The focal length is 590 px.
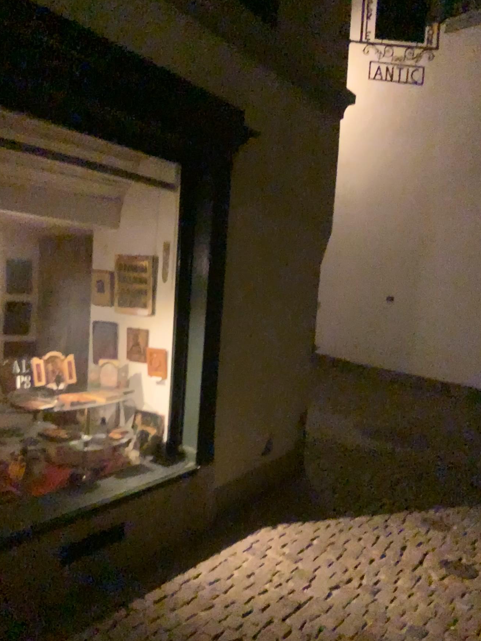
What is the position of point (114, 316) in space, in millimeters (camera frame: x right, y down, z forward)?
(-788, -27, 3689)

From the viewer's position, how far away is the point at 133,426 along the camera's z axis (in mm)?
3570

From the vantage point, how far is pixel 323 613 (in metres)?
2.74

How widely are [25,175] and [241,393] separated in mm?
1861

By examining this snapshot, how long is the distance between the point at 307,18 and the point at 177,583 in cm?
359

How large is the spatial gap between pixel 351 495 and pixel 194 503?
133 cm

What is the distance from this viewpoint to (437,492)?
4.31 meters

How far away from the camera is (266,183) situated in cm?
390

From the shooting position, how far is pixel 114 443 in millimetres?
3505

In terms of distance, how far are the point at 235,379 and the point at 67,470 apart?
3.87ft

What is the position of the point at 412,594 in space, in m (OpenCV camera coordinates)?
(0.87, 1.40, 3.01)

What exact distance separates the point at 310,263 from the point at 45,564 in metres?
2.74

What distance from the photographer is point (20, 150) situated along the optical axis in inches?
106

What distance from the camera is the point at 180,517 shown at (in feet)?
11.0

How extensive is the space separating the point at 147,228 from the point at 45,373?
1048 millimetres

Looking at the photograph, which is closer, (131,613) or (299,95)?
(131,613)

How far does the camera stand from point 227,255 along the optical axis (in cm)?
356

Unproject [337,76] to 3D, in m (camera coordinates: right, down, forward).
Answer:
(0.73, -1.83, 4.45)

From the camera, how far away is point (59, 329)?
4.61m

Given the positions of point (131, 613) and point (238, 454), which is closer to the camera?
point (131, 613)

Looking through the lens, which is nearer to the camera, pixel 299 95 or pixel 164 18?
pixel 164 18

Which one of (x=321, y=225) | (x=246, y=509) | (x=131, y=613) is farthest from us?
(x=321, y=225)

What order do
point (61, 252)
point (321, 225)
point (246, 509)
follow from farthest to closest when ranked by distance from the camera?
point (61, 252), point (321, 225), point (246, 509)
